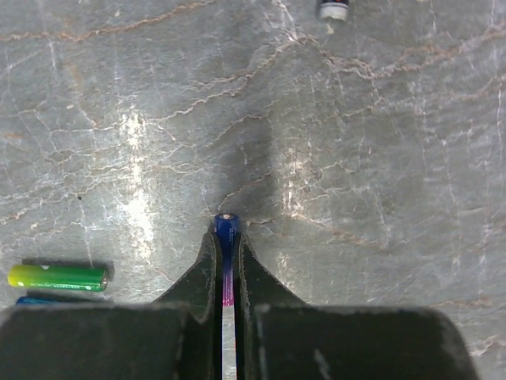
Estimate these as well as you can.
- Determine whether the gripper is lined up with the purple-blue battery at (226, 221) to a tolerance of 0.9 inches. Yes or no?
= yes
- So how far away from us is the purple-blue battery at (226, 221) in this picture (inches)? Digits only.
= 5.7
